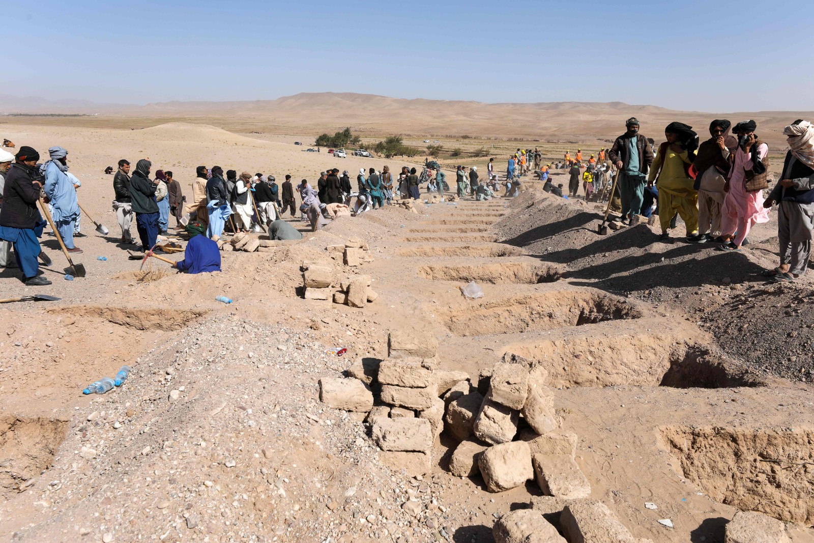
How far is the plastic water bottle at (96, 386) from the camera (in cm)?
488.7
